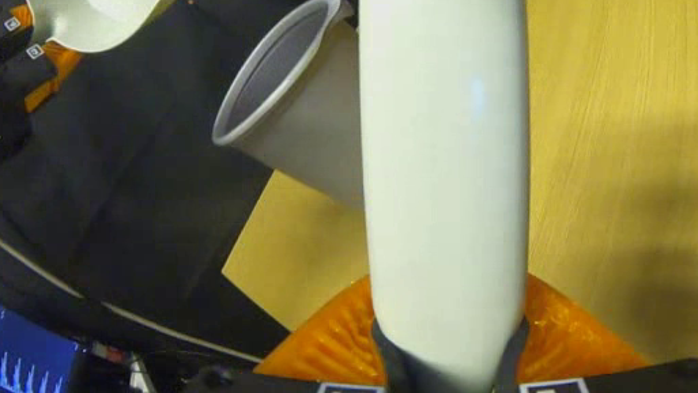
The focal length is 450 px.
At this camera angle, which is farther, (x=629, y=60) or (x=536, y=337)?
(x=629, y=60)

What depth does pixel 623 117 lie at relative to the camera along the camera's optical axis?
0.376 m

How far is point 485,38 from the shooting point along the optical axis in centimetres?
7.5

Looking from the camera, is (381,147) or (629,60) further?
(629,60)

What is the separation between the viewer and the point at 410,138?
3.31 inches

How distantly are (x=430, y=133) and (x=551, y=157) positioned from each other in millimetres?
403

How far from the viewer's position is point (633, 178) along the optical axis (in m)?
0.346

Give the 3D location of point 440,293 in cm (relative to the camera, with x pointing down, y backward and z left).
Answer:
(2.5, -9.3, -1.9)

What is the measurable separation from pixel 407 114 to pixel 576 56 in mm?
492

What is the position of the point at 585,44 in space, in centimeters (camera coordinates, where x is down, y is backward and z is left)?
(-20.7, -45.3, -29.4)

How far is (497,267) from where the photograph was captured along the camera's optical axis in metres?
0.090

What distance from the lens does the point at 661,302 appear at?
0.283 m

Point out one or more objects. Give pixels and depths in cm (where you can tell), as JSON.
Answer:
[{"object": "bin", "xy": [290, 102], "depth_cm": 42.3}, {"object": "white broom", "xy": [441, 133], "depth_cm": 8.2}, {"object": "lit screen", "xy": [23, 367]}]

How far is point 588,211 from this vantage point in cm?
37.1

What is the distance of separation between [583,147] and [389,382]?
40.5 centimetres

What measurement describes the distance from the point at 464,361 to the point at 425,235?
1.56 inches

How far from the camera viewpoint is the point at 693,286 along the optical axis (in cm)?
26.5
